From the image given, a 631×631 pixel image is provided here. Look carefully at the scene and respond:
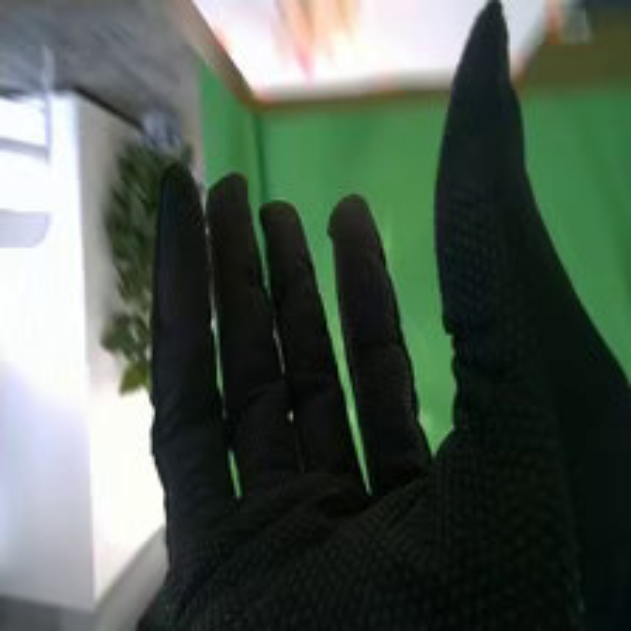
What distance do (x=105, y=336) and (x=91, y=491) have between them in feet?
2.29

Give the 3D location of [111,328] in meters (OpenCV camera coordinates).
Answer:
(-1.729, 0.070, 2.635)

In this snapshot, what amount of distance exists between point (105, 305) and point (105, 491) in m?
0.87

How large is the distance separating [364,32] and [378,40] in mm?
19

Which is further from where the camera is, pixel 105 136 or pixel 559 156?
pixel 105 136

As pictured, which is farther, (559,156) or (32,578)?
(32,578)

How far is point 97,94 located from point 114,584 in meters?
2.25

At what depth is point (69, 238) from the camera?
2413 millimetres

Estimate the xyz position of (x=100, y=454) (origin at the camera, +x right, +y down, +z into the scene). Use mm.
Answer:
(-1781, 649, 2571)

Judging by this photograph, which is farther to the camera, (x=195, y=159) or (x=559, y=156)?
(x=195, y=159)

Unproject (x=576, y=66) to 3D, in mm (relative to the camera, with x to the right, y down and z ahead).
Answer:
(284, -154, 348)

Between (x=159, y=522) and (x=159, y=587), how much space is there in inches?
13.66

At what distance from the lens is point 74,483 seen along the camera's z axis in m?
2.50

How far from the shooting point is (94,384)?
2.52 metres

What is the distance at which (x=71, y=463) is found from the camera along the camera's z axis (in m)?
2.49

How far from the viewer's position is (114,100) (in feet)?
8.02

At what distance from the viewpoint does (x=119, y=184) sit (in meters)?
2.66

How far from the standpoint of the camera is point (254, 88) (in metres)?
0.36

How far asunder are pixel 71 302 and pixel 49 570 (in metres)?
1.24

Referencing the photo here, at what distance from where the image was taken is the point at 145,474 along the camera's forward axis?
2.96 meters

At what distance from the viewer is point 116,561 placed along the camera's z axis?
2727 millimetres
